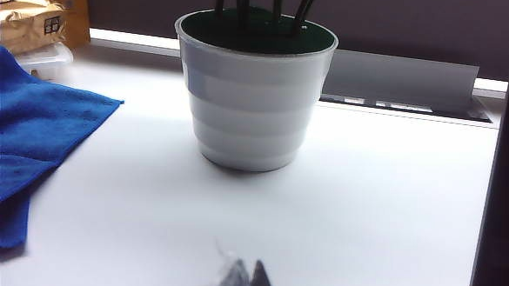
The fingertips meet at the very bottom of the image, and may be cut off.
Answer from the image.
Q: Along the approach direction, how far must the gripper still advance to reach the plant pot at pixel (251, 110)?
A) 52 mm
B) 249 mm
C) 114 mm
A: B
